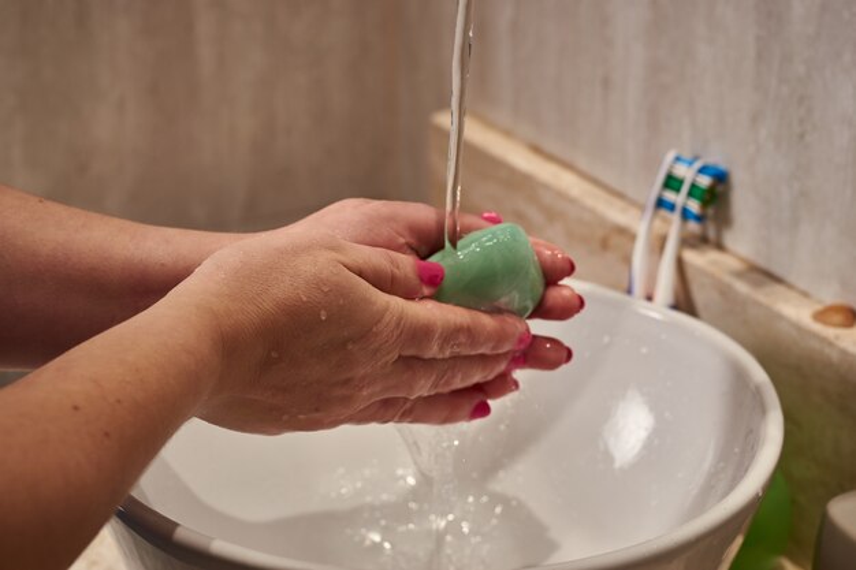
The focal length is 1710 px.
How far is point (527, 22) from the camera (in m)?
1.074
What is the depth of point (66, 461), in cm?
60.9
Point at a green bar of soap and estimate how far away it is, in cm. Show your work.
Position in the image: (492, 271)
Opposite edges: (430, 260), (543, 274)
Size in pixels = √((543 - 430)² + (274 - 260)²) = 114 px
Physical size ≈ 5.5 cm
Depth = focal length × physical size / size in pixels = 1710 × 5.5 / 114 = 82.5 cm
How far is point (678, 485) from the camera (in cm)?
83.7
